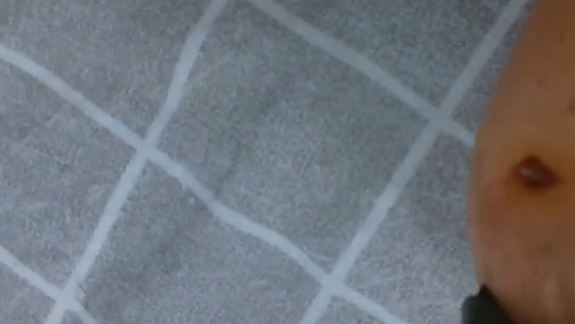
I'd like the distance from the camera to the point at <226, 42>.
16.8 centimeters
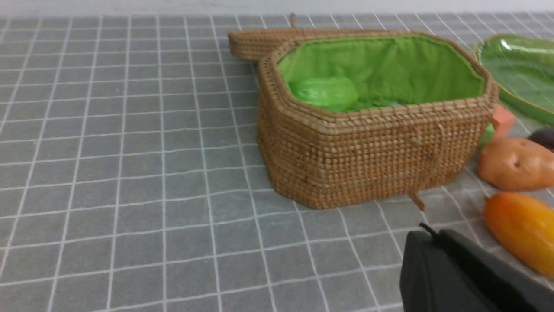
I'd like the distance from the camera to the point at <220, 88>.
58.2 centimeters
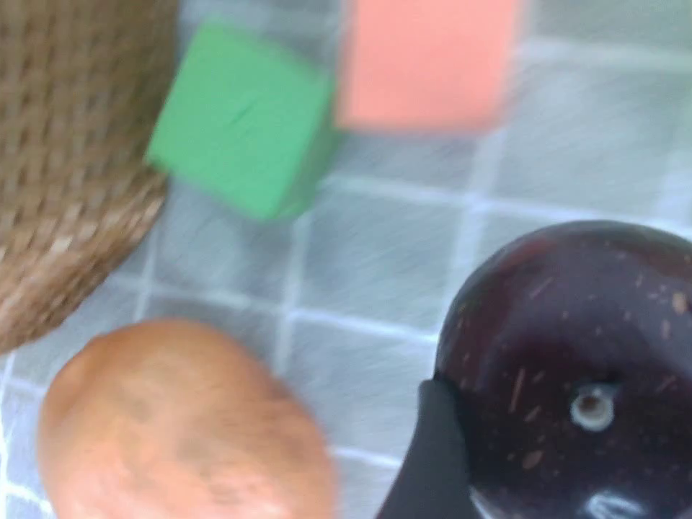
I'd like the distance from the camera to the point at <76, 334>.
22.0 centimeters
